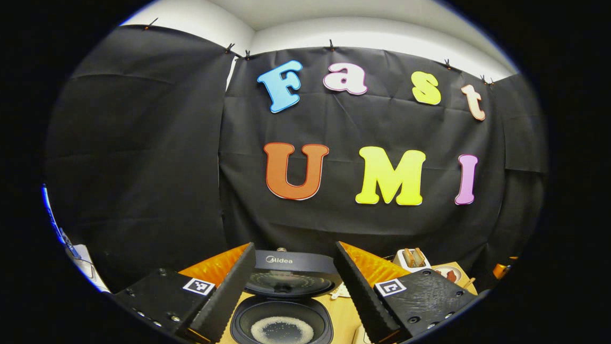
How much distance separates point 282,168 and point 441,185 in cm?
80.0

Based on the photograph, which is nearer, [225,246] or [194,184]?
[194,184]

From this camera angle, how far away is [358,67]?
0.681m

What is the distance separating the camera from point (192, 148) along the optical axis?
679 millimetres

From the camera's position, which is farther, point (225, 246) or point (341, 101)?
point (225, 246)

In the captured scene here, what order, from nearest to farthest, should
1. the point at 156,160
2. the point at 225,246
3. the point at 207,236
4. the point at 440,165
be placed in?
the point at 156,160 → the point at 440,165 → the point at 207,236 → the point at 225,246

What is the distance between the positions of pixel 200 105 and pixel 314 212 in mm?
823

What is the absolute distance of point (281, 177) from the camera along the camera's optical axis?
2.598 feet

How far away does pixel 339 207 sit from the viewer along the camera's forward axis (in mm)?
735

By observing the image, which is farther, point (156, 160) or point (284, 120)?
point (284, 120)

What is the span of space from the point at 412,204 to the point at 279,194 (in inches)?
25.14

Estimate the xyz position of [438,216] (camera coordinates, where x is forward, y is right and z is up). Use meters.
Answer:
(0.622, 0.662, -0.249)

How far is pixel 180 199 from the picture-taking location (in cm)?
63.3

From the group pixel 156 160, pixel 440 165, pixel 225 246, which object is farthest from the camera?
pixel 225 246

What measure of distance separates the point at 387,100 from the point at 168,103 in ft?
3.338

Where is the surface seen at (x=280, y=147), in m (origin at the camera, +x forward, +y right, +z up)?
(0.800, -0.122, 0.136)

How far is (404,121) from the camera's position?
656 mm

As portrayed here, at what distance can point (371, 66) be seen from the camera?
66.2 cm

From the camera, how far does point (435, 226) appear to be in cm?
62.4

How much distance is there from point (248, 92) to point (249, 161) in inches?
17.78

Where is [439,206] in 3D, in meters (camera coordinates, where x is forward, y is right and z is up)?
(0.626, 0.661, -0.188)

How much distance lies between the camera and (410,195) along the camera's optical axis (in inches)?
26.29

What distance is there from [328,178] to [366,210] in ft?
0.785
